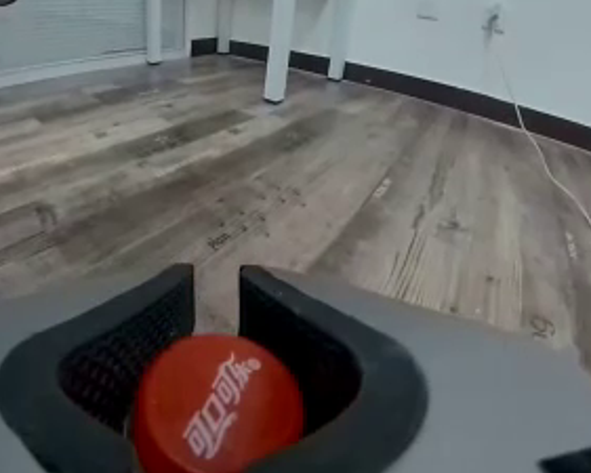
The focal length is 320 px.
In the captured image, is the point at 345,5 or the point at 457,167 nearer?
the point at 457,167

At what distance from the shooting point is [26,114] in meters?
0.637

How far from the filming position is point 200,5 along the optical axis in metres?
1.313

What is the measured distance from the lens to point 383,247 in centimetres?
53.0

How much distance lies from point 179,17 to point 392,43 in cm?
106.4

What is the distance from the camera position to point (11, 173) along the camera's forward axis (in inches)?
17.91

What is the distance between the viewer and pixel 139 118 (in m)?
0.737

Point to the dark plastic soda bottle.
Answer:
(215,421)

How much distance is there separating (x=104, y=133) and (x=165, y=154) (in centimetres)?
18.8

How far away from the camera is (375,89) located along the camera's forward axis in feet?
4.257

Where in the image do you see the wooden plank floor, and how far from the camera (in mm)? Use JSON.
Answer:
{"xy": [385, 192], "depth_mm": 651}

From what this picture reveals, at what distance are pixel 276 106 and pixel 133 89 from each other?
50.9cm

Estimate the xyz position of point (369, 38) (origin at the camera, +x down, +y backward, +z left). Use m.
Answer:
(-0.816, -1.209, -0.362)

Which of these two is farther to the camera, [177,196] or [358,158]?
[358,158]

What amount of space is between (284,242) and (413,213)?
0.265m

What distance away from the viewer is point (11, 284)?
0.317 m

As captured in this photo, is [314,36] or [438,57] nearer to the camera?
[438,57]

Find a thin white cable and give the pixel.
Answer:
[587,219]

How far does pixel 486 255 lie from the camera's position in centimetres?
54.9

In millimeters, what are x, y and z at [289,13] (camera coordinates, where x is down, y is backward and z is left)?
(-644, -787, -9)
